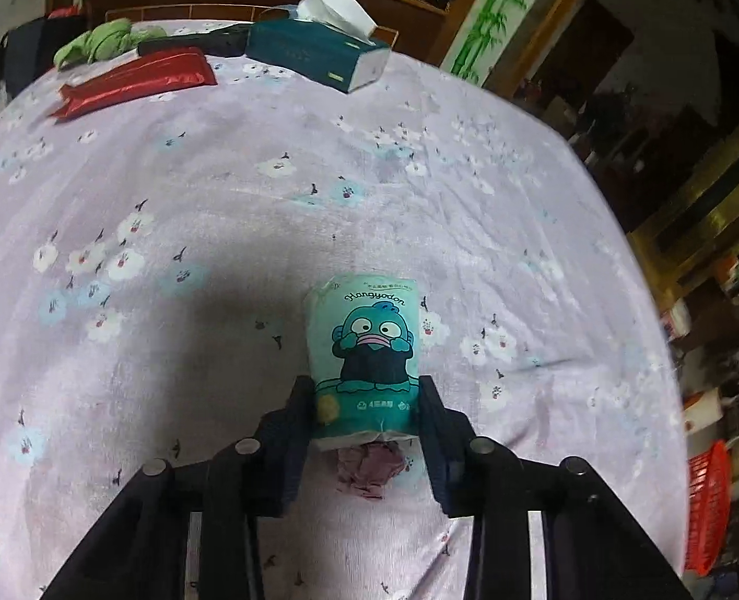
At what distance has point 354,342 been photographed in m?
0.117

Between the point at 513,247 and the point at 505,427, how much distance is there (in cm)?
14.4

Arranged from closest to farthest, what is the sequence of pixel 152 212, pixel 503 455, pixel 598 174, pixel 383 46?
pixel 503 455 < pixel 152 212 < pixel 383 46 < pixel 598 174

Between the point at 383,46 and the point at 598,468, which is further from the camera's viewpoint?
the point at 383,46

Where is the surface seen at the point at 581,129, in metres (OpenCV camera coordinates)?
(2.058, -1.660, 2.290)

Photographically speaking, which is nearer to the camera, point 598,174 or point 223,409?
point 223,409

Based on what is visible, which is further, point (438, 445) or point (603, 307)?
point (603, 307)

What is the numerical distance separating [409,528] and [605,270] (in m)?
0.329

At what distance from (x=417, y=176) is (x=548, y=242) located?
0.139m

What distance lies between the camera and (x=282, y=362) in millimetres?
138

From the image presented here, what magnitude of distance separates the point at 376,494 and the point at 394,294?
0.289 ft

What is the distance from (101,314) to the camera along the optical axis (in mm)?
115

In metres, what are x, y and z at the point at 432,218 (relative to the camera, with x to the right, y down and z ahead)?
(0.044, -0.058, 0.219)

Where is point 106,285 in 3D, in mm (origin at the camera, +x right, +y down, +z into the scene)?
(-132, -7, 122)

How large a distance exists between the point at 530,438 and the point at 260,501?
0.512 ft

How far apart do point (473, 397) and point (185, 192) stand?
0.668 ft

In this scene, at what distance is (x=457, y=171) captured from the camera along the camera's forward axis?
266 millimetres

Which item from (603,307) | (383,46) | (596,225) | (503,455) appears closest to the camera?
(503,455)

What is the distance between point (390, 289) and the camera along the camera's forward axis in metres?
0.138

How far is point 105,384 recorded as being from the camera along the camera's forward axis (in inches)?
4.03

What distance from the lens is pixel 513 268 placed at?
22.4cm

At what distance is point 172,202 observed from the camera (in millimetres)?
157

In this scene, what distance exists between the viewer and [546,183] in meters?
0.334
